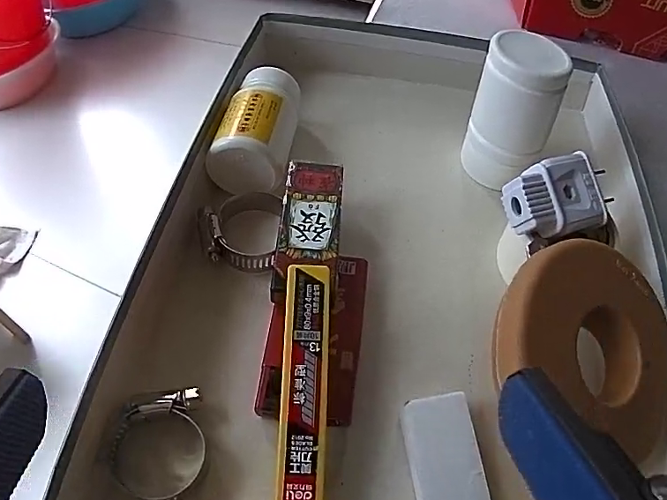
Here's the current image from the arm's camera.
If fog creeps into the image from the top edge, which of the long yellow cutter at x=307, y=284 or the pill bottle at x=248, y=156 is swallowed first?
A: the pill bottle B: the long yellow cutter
A
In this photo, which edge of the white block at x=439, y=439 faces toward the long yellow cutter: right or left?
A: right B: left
B
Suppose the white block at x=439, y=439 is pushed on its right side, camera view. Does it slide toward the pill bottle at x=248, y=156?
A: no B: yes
B
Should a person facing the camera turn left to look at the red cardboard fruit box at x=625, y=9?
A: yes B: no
A
